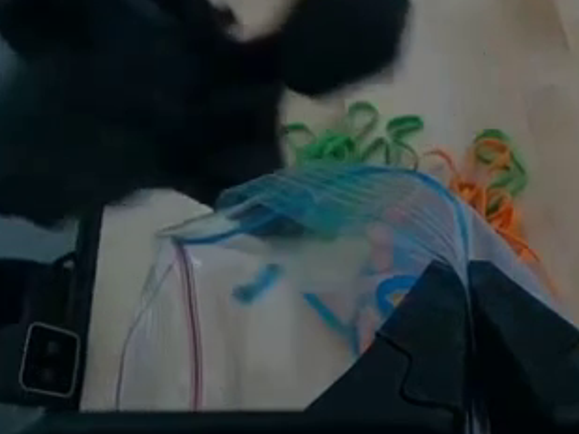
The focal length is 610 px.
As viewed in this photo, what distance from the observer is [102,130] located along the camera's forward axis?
184 millimetres

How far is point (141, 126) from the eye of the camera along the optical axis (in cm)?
19.6

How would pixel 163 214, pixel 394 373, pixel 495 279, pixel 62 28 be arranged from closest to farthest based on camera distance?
pixel 394 373, pixel 495 279, pixel 62 28, pixel 163 214

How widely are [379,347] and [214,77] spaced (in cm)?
17.1

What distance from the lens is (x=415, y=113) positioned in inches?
17.05

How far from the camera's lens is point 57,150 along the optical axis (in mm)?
189

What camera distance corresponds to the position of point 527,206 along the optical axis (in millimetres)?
371

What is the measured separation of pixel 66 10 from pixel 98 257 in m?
0.318

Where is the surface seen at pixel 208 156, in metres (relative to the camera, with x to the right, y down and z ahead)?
(-0.028, -0.023, 0.231)

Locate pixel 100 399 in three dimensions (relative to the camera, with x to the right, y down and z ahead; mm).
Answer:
(-123, 121, 439)

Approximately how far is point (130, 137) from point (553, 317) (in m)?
0.148

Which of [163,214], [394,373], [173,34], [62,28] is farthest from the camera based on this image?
[163,214]

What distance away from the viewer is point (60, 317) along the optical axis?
1.503ft

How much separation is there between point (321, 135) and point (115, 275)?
18.3cm

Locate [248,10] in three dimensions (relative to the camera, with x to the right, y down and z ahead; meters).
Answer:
(-0.035, -0.184, 0.544)

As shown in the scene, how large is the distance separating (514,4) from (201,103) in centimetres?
32.1

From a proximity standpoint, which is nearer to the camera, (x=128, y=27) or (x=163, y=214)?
(x=128, y=27)

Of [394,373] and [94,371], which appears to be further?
[94,371]

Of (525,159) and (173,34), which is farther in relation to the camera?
(525,159)

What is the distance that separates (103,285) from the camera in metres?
0.478

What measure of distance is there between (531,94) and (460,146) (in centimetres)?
6.4

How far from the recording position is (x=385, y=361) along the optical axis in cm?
6.8

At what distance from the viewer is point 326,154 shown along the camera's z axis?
0.442 metres
